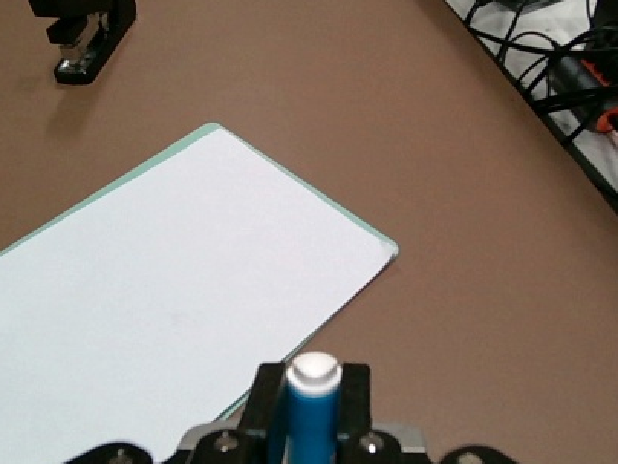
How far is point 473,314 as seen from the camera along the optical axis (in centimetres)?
39.9

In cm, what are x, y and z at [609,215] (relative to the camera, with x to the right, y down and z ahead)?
(23.5, -1.3, 44.4)

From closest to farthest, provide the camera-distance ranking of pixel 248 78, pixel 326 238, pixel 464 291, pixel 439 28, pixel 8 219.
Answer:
pixel 464 291, pixel 326 238, pixel 8 219, pixel 248 78, pixel 439 28

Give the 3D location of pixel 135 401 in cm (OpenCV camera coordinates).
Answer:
(-10.4, 10.2, 37.5)

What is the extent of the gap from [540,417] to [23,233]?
39.2cm

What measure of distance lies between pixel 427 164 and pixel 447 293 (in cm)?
13.0

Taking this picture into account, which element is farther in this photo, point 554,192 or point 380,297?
point 554,192

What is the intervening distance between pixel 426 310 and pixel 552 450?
11.5cm

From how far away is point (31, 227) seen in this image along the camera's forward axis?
1.559ft

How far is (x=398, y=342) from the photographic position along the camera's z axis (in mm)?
390

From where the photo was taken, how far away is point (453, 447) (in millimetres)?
345

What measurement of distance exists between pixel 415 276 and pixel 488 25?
1.177 ft

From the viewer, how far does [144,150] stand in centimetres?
52.4

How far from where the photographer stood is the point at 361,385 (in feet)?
0.486

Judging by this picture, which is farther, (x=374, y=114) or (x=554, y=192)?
(x=374, y=114)

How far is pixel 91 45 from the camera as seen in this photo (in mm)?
606

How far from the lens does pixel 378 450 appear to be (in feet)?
0.385
